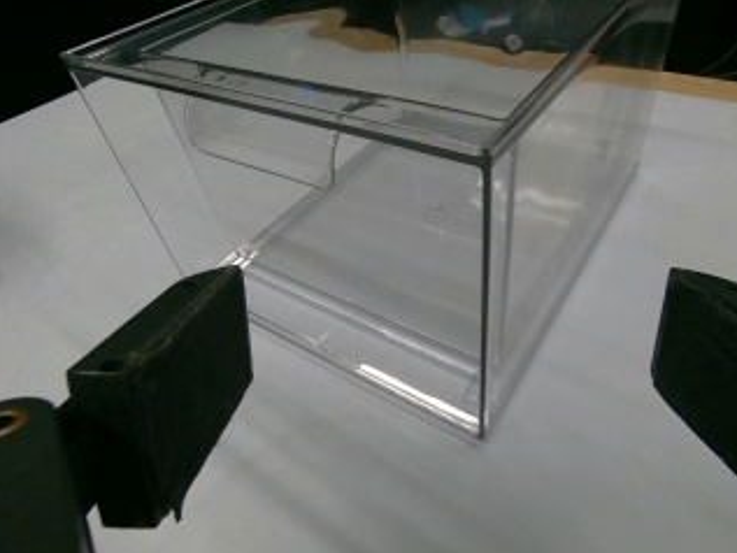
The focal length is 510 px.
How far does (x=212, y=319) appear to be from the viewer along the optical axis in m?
0.082

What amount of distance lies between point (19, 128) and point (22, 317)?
0.243m

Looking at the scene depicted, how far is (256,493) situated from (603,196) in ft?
0.581

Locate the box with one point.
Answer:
(384, 231)

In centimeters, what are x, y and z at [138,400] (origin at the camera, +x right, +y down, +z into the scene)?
(-2.8, 1.5, 6.4)

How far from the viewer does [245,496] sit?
0.173 m

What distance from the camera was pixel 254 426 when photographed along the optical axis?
0.191 meters

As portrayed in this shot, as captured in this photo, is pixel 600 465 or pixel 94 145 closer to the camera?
pixel 600 465

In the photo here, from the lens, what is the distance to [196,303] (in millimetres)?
79

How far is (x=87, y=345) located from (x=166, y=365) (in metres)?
0.197

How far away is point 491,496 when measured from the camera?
15.8 cm

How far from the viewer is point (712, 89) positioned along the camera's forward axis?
1.126 feet

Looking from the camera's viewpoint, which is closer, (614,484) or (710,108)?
(614,484)

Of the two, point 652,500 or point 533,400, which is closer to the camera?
point 652,500

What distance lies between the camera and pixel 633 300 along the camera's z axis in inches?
8.02

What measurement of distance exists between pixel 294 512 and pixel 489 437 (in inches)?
2.73

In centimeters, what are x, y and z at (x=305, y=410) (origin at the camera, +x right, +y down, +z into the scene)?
(-2.3, 5.0, 19.3)

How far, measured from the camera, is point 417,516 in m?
0.158
